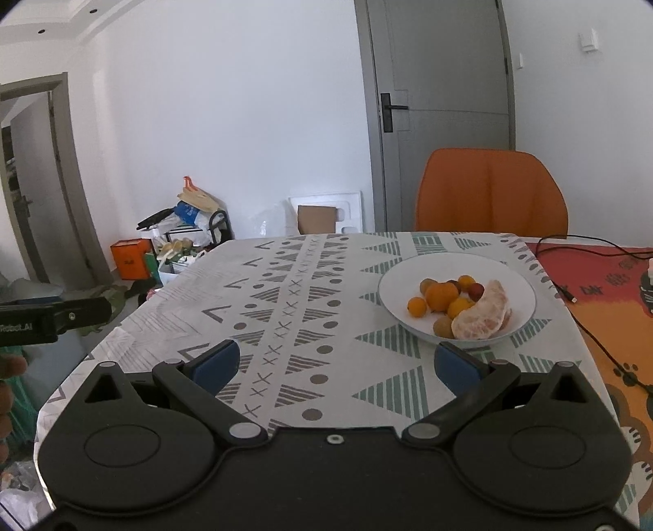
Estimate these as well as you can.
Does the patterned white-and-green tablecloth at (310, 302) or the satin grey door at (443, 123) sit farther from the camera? The satin grey door is further.
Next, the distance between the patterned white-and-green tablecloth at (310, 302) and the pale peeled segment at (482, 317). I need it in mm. Around 235 mm.
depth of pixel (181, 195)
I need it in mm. The camera is 1872 mm from pixel (181, 195).
